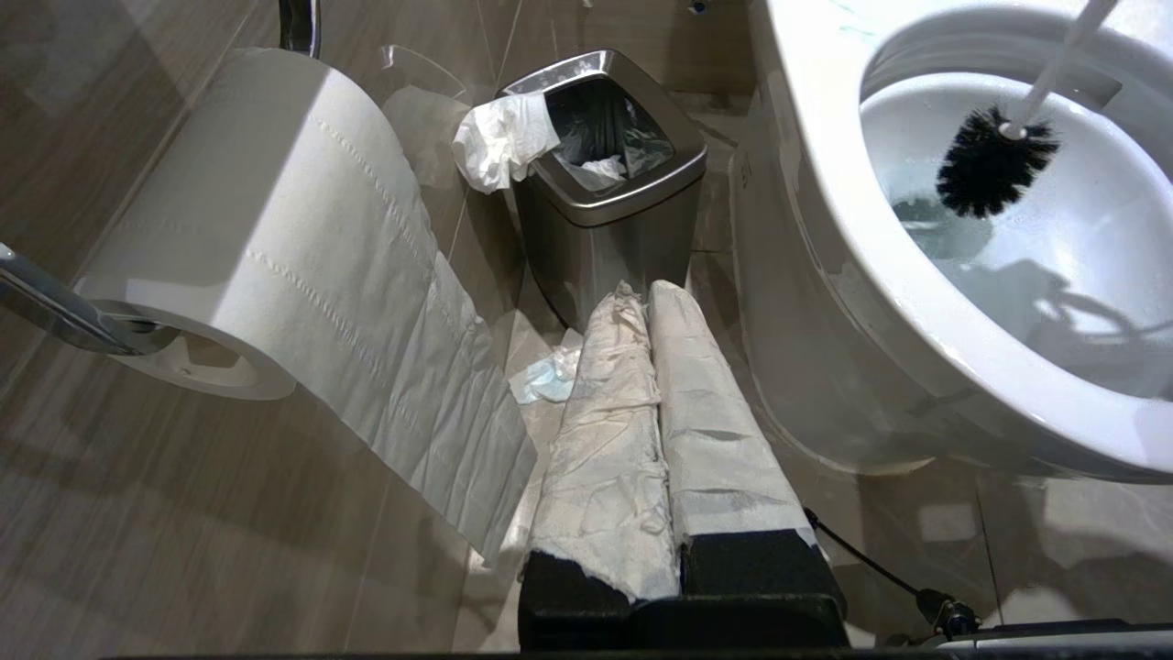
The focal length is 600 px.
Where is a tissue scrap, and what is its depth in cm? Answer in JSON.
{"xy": [507, 136], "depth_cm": 64.4}
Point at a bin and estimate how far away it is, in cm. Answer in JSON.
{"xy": [608, 225], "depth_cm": 63.5}
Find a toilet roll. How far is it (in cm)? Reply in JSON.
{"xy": [267, 250], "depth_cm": 17.6}
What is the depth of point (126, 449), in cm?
25.0
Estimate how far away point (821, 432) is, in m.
0.681
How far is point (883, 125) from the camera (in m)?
0.577
